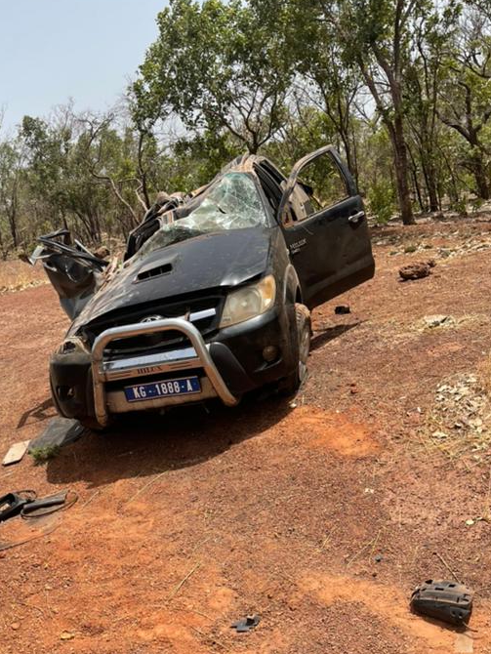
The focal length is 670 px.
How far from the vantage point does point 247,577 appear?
3242 millimetres

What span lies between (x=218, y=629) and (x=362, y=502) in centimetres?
112

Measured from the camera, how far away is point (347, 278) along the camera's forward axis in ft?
21.8

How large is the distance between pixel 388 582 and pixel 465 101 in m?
24.7

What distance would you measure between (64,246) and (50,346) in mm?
2960

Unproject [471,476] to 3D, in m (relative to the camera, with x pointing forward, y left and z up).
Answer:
(3.65, -1.23, -0.82)

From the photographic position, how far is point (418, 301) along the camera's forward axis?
7.89m

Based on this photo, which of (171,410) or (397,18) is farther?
(397,18)

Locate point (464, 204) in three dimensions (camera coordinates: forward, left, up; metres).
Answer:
(19.41, -6.24, 3.50)

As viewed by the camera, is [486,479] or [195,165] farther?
[195,165]

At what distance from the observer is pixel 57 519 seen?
419 cm

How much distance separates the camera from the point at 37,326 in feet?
38.2

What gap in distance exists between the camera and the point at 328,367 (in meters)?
5.78

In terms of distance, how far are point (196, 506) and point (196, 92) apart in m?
17.6

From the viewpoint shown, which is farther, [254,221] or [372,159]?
[372,159]

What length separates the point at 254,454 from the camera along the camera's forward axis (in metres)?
4.43

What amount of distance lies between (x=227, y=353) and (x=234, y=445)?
0.68 m

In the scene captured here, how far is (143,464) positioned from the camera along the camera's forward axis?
4.70m

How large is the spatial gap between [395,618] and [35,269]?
21.2 m

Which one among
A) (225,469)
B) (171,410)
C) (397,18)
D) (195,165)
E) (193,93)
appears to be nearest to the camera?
(225,469)

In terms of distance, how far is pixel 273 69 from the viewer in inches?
773

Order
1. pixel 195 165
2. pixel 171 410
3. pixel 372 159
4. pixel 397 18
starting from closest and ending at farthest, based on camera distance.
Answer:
pixel 171 410
pixel 397 18
pixel 195 165
pixel 372 159

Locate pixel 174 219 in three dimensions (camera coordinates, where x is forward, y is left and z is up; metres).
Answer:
(6.50, 0.70, 1.05)
